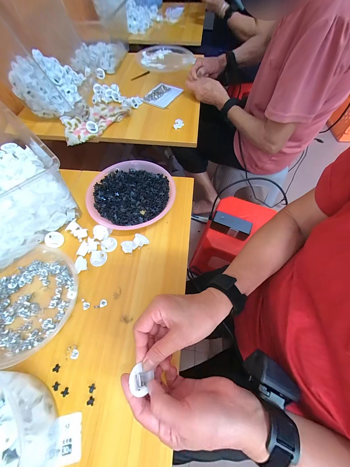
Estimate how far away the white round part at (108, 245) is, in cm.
37.7
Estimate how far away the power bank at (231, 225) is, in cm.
64.5
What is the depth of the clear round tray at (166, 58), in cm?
76.5
